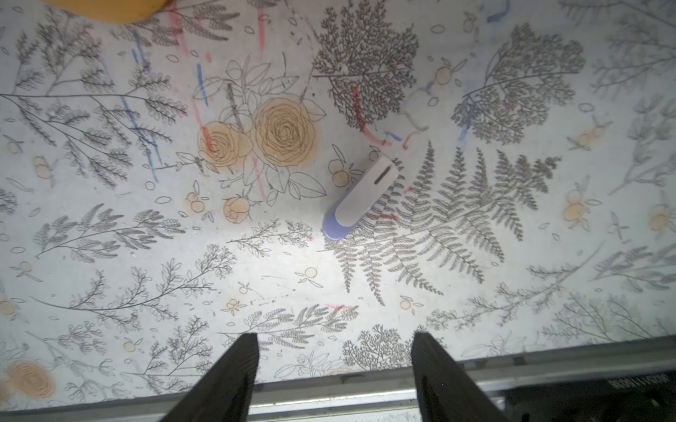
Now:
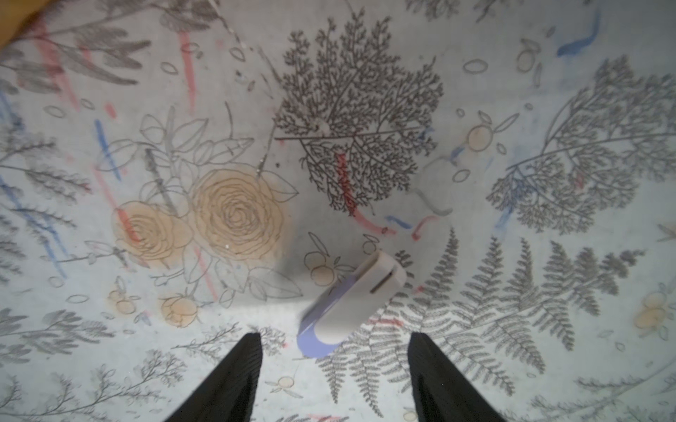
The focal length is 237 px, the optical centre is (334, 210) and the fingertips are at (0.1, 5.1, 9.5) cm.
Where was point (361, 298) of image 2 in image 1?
[368, 187]
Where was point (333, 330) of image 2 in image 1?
[348, 213]
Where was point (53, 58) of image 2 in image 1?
[178, 24]
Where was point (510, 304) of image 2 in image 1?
[473, 200]
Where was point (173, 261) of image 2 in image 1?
[236, 168]
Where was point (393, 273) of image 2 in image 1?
[390, 168]
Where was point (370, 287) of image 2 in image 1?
[374, 178]
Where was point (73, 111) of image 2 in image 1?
[184, 58]
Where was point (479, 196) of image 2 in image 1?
[446, 116]
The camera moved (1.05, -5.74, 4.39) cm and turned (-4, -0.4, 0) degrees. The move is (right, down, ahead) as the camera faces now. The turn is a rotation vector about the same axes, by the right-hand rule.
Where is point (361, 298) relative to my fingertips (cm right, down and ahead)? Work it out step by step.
Match in image 1: (368, 187)
Lens distortion: small
Without the rotation = (368, 187) rotated by (4, 0.4, 0) degrees = (370, 170)
Disparity in y = 170 - 298 = -128 px
Pixels from centre = 170 - 210 = -40 px
Depth = (focal length × move down - pixels from centre × move ahead) / disparity = (237 × (-5.74) - (-40) × 4.39) / (-128) = (-1360.38 - (-175.6)) / (-128) = -1184.78 / (-128) = 9.3 cm
Right of the camera ≈ 1.0 cm
Down from the camera ≈ 3.2 cm
From the fingertips = (right, down, depth) - fingertips = (1.0, 3.2, 9.3) - (0.1, 5.1, 9.5) = (0.9, -1.9, -0.2) cm
If I closed now, would that point be between the fingertips? no
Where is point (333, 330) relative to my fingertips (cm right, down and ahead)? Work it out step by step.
Match in image 1: (348, 213)
Lens distortion: small
Without the rotation = (348, 213) rotated by (4, 0.4, 0) degrees = (350, 196)
Disparity in y = 196 - 330 = -134 px
Pixels from centre = 196 - 210 = -14 px
Depth = (focal length × move down - pixels from centre × move ahead) / disparity = (237 × (-5.74) - (-14) × 4.39) / (-134) = (-1360.38 - (-61.46)) / (-134) = -1298.92 / (-134) = 9.7 cm
Right of the camera ≈ -0.1 cm
Down from the camera ≈ 4.6 cm
From the fingertips = (right, down, depth) - fingertips = (-0.1, 4.6, 9.7) - (0.1, 5.1, 9.5) = (-0.2, -0.5, 0.2) cm
If I closed now, would that point be between the fingertips? yes
